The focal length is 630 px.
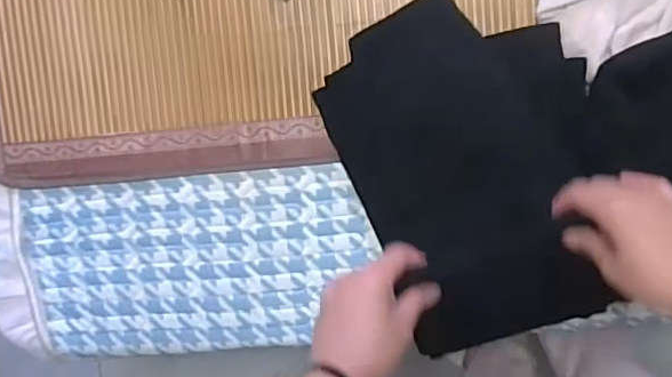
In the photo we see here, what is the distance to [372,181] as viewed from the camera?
68.5cm

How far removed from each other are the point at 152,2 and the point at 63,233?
0.286m

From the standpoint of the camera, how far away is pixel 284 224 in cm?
72.9

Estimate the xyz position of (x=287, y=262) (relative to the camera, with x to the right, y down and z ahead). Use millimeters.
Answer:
(-54, 84, 732)

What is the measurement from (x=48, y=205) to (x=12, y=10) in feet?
0.730

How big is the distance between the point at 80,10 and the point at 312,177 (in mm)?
328

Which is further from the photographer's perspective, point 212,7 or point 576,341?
point 576,341

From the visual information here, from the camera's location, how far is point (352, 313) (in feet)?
1.497

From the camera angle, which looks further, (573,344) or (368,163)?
(573,344)

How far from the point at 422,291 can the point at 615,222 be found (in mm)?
157

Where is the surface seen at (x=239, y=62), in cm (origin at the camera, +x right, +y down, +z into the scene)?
(-10.7, -14.2, 72.0)

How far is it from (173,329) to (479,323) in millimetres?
359

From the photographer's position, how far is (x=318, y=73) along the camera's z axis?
2.310ft

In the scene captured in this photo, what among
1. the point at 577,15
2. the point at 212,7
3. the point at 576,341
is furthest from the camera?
the point at 576,341

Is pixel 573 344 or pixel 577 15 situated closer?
pixel 577 15

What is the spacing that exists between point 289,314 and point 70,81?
0.370m

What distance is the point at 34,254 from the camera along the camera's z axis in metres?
0.780

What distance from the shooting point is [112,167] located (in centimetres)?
74.3

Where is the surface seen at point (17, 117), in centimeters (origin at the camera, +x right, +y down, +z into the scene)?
(-36.3, -8.2, 75.9)

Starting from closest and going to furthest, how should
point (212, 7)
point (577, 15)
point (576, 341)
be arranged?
point (577, 15), point (212, 7), point (576, 341)

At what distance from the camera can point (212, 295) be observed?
75.3cm

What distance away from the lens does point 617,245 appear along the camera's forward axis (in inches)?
17.11

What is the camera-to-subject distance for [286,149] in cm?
71.0
